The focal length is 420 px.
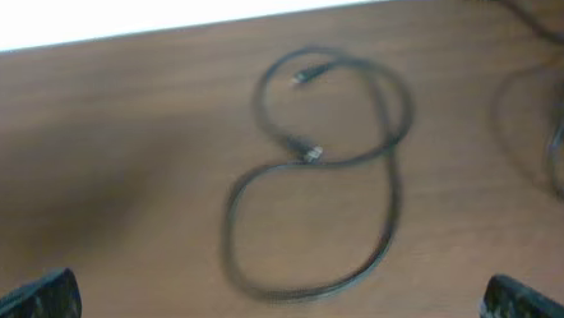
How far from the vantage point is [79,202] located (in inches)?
18.27

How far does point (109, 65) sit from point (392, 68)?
37.4 cm

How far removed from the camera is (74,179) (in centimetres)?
47.9

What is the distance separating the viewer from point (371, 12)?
553mm

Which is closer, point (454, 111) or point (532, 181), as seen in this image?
point (532, 181)

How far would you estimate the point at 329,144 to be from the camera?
46.5cm

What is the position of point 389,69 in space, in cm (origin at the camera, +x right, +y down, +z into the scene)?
(13.2, -11.0, 50.5)

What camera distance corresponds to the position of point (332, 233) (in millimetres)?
418

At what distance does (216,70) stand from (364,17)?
8.30 inches

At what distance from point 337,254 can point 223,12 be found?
14.17 inches

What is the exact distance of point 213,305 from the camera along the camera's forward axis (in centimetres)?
39.7

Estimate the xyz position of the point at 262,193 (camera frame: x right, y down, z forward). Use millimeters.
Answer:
(-21, 37, 447)

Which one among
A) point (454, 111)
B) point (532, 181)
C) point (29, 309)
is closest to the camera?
point (29, 309)

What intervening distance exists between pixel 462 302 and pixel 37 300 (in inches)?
14.85

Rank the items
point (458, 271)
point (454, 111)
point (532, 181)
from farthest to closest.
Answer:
point (454, 111)
point (532, 181)
point (458, 271)

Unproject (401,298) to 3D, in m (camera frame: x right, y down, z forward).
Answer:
(0.110, 0.128, 0.383)

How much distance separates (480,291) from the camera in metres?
0.378

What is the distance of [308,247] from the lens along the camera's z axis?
414 mm

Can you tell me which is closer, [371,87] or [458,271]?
[458,271]

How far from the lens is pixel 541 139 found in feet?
1.449

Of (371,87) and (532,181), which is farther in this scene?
(371,87)

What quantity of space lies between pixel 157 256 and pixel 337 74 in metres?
0.295

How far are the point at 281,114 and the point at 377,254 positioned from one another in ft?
0.637
